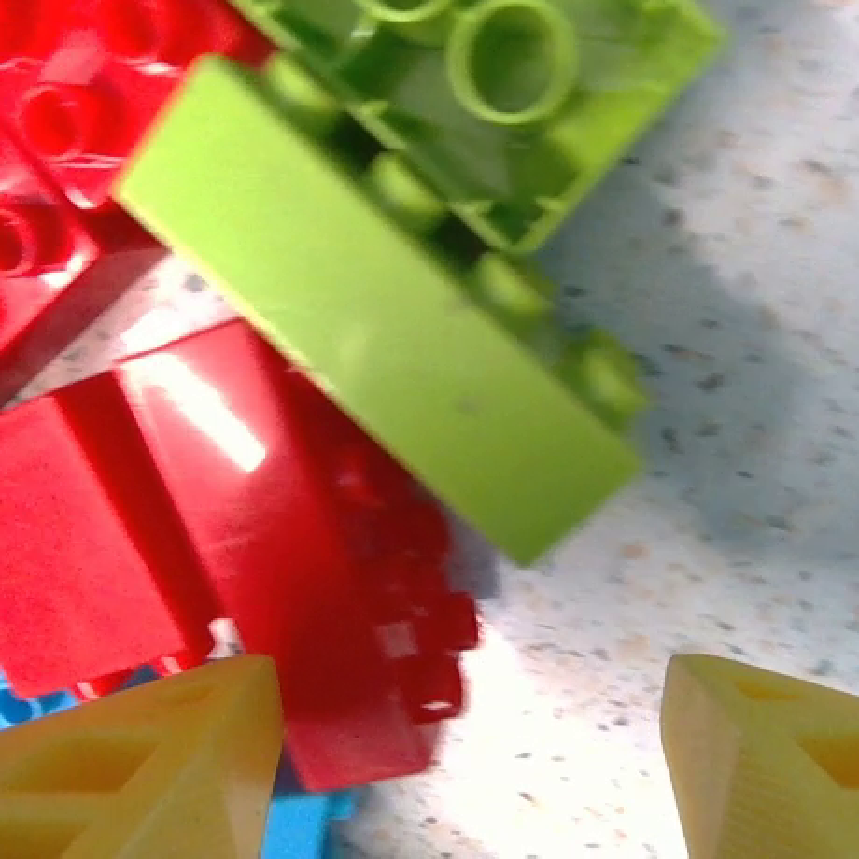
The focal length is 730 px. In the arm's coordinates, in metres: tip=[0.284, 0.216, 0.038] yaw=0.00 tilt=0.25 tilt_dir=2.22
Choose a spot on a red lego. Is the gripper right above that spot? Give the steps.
Red lego: at (75, 51)
Spot straight below the gripper: (485, 621)
Offset right in the picture ≈ -0.050 m
Offset up in the picture ≈ 0.079 m
Picture right, in the arm's axes = (cos(yaw), sin(yaw)) = (cos(0.00), sin(0.00)) = (1.000, 0.000)
Picture up, in the arm's axes = (-sin(yaw), cos(yaw)) = (0.000, 1.000)
Move = offset right × picture right + offset up × picture up = -0.050 × (1.000, 0.000) + 0.079 × (0.000, 1.000) = (-0.050, 0.079) m
Goal = tip + move = (0.284, 0.216) + (-0.050, 0.079) = (0.234, 0.295) m
Length of the move = √((-0.050)² + 0.079²) = 0.093 m
Lined up (within 0.02 m)? 0.093 ≥ 0.02, so no
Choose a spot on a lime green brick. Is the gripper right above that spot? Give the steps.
Lime green brick: at (428, 331)
Spot straight below the gripper: (485, 621)
Offset right in the picture ≈ -0.004 m
Offset up in the picture ≈ 0.046 m
Picture right, in the arm's axes = (cos(yaw), sin(yaw)) = (cos(0.00), sin(0.00)) = (1.000, 0.000)
Picture up, in the arm's axes = (-sin(yaw), cos(yaw)) = (0.000, 1.000)
Move = offset right × picture right + offset up × picture up = -0.004 × (1.000, 0.000) + 0.046 × (0.000, 1.000) = (-0.004, 0.046) m
Goal = tip + move = (0.284, 0.216) + (-0.004, 0.046) = (0.280, 0.262) m
Length of the move = √((-0.004)² + 0.046²) = 0.046 m
Lined up (within 0.02 m)? 0.046 ≥ 0.02, so no
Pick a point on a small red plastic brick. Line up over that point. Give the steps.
Small red plastic brick: at (320, 542)
Spot straight below the gripper: (485, 621)
Offset right in the picture ≈ -0.018 m
Offset up in the picture ≈ 0.019 m
Picture right, in the arm's axes = (cos(yaw), sin(yaw)) = (cos(0.00), sin(0.00)) = (1.000, 0.000)
Picture up, in the arm's axes = (-sin(yaw), cos(yaw)) = (0.000, 1.000)
Move = offset right × picture right + offset up × picture up = -0.018 × (1.000, 0.000) + 0.019 × (0.000, 1.000) = (-0.018, 0.019) m
Goal = tip + move = (0.284, 0.216) + (-0.018, 0.019) = (0.266, 0.235) m
Length of the move = √((-0.018)² + 0.019²) = 0.026 m
Lined up before moving (within 0.02 m)? 0.026 ≥ 0.02, so no
